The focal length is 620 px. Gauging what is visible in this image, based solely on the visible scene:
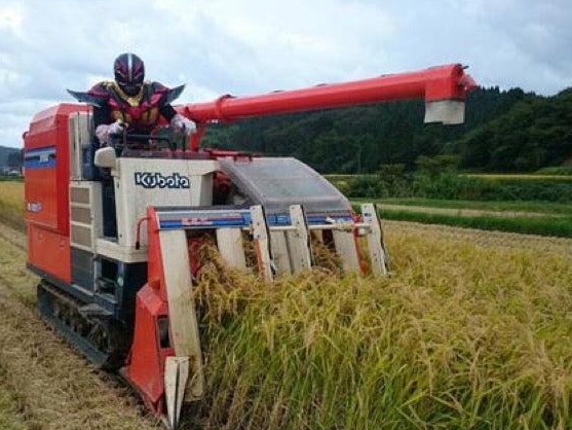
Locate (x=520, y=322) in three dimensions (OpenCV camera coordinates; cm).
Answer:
(135, 62, 355)

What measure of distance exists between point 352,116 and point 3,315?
50251 millimetres

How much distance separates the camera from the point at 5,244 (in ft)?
46.4

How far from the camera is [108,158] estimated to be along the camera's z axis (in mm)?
5068

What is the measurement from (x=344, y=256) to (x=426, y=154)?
161ft

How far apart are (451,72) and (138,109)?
3.26 meters

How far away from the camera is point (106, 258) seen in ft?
18.1

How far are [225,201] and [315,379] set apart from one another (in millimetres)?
2882

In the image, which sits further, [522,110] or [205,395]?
[522,110]

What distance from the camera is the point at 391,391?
9.48 ft

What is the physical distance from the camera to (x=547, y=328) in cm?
344

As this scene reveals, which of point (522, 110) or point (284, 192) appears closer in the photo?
point (284, 192)

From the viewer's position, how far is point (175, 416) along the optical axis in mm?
4052

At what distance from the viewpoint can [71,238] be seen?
6.31 meters

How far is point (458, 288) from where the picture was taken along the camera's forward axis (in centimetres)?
423

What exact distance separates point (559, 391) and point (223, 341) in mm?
2213

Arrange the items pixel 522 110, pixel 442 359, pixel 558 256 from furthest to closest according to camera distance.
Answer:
1. pixel 522 110
2. pixel 558 256
3. pixel 442 359

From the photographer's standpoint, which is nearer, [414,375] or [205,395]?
[414,375]

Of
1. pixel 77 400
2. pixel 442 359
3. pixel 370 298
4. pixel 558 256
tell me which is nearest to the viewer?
pixel 442 359

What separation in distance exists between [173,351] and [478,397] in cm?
227

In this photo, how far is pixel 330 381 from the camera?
3230 mm

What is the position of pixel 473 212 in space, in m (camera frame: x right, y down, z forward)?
(6.96, -0.10, 22.79)

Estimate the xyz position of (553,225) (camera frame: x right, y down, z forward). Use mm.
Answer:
(6978, 281, 16068)
